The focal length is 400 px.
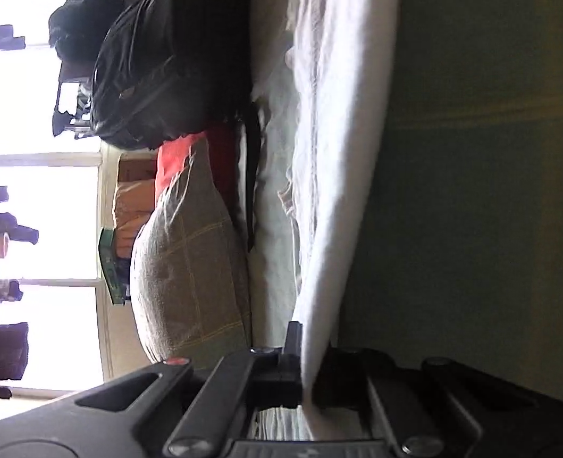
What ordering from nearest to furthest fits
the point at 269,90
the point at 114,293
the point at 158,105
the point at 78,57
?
the point at 269,90 < the point at 158,105 < the point at 78,57 < the point at 114,293

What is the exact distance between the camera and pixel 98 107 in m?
0.661

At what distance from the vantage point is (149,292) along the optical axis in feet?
2.219

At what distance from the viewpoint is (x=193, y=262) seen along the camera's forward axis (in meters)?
0.594

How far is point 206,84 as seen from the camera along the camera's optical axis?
526 millimetres

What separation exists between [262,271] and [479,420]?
46.4 centimetres

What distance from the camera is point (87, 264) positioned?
7.626ft

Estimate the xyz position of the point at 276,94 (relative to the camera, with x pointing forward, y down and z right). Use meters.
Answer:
(0.449, -0.158, -0.007)

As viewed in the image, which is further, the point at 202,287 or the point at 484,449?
the point at 202,287

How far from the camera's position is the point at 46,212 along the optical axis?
2243 millimetres

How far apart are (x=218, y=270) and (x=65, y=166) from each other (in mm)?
2185

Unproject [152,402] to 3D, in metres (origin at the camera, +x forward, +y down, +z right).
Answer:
(0.074, 0.036, -0.027)

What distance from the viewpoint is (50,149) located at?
2.241m

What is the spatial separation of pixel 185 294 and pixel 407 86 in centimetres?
50.7

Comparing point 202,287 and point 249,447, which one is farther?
point 202,287

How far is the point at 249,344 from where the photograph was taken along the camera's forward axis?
0.570m

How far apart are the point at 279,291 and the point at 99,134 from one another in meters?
0.480

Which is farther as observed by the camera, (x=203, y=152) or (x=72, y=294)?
(x=72, y=294)

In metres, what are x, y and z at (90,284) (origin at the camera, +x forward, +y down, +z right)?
(2.286, 0.340, -1.210)

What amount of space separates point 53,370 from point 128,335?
652mm

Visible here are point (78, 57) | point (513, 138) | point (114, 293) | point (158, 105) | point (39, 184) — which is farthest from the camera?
point (39, 184)

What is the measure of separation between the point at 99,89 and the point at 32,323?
220.9 cm

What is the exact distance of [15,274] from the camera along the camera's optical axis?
7.136ft
